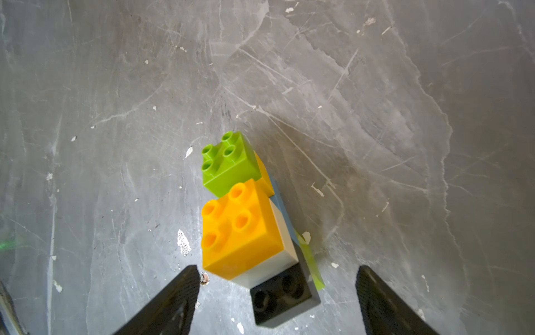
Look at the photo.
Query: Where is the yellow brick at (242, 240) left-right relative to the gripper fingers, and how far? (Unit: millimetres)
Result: 14 mm left.
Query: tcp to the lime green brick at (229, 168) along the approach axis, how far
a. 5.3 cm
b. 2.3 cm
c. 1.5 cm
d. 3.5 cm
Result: d.
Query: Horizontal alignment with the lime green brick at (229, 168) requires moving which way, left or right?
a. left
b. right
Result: a.
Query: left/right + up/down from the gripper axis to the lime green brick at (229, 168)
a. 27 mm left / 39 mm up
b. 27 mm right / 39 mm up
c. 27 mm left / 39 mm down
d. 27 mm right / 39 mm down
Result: a.
